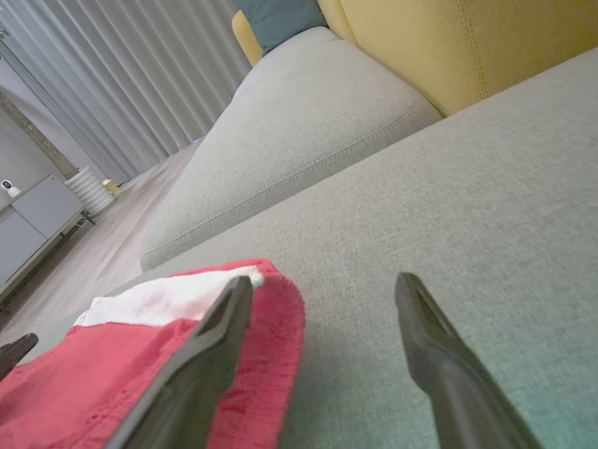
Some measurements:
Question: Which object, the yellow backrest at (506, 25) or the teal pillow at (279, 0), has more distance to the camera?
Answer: That's the teal pillow.

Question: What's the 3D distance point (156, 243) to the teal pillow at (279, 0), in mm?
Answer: They're about 2263 millimetres apart.

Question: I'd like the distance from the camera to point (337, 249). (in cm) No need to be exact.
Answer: About 22 centimetres.

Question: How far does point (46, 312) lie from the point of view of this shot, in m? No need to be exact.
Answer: It's about 1.81 metres away.

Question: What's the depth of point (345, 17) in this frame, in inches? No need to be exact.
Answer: About 57 inches from the camera.

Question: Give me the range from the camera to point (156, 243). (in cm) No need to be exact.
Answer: About 61 centimetres from the camera.

